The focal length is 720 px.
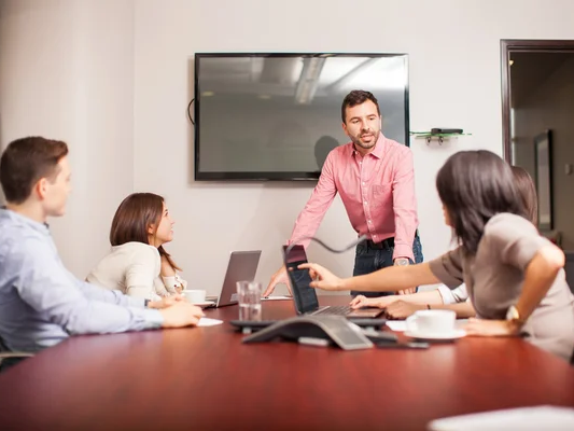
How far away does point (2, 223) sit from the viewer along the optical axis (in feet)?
6.08

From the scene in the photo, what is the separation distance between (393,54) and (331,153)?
88 centimetres

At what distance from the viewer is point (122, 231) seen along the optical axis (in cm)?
286

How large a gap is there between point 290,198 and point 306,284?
2.04 meters

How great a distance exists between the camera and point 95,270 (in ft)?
8.59

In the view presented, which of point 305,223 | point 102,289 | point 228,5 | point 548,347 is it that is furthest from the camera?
point 228,5

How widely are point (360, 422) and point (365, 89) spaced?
3.45 m

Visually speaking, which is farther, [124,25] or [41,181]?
[124,25]

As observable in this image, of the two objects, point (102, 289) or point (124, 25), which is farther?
point (124, 25)

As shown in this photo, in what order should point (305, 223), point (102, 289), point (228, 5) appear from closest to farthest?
point (102, 289) → point (305, 223) → point (228, 5)

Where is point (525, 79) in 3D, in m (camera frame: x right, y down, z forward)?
(2.48, -1.42, 7.53)

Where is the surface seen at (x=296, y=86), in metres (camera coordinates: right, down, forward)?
(0.06, -0.76, 4.27)

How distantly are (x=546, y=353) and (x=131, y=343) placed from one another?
0.92 meters

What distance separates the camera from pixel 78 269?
3875 mm

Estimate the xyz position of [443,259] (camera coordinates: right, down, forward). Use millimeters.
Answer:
(479, 134, 2220)

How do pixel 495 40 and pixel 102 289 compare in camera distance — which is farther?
pixel 495 40

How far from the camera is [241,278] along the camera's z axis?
2.71 meters

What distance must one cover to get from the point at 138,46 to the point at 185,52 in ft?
0.93

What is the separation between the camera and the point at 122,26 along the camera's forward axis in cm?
417

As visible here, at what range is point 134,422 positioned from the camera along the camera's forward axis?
100 cm

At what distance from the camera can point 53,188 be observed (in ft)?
6.29

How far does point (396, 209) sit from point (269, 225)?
1120 mm

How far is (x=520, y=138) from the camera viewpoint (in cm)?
877
